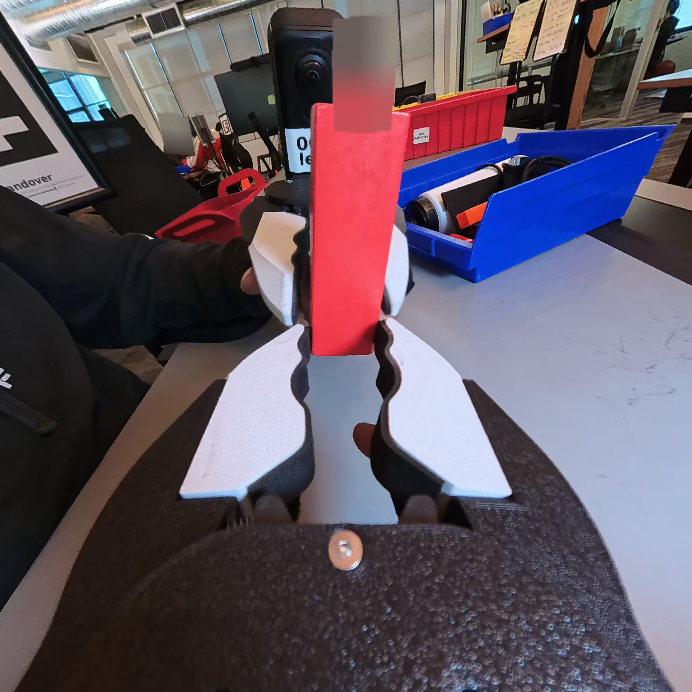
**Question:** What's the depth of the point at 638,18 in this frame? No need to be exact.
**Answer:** 373 cm from the camera.

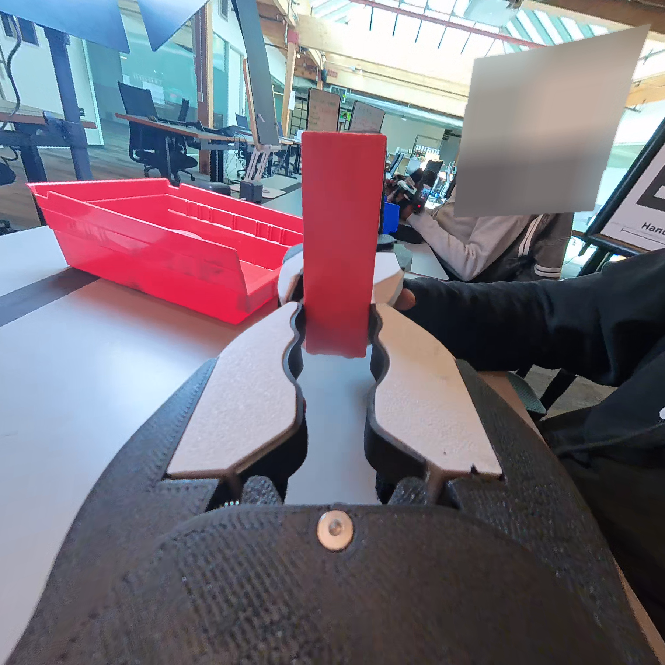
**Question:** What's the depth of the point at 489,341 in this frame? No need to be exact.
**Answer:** 37 cm from the camera.

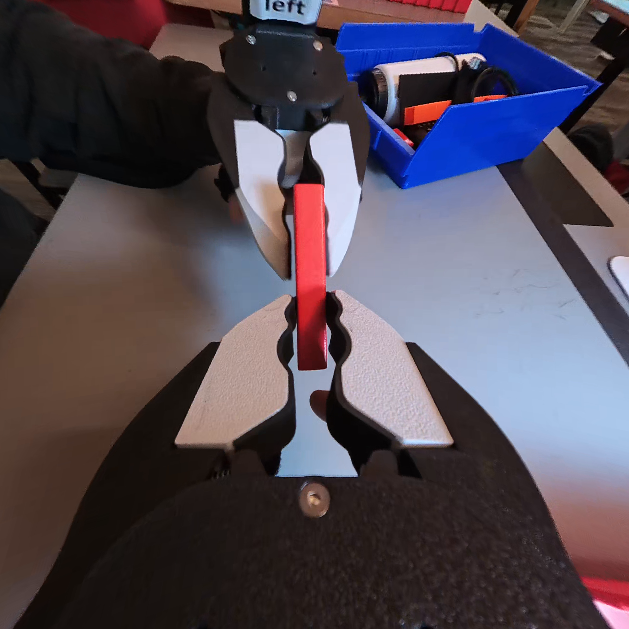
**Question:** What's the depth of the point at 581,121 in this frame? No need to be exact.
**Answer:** 235 cm from the camera.

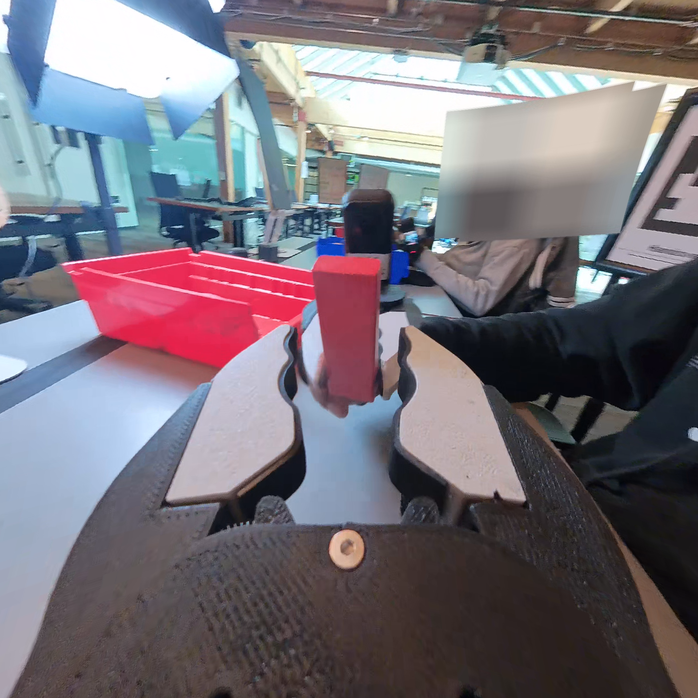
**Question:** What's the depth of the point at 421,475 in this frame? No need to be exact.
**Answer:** 7 cm from the camera.

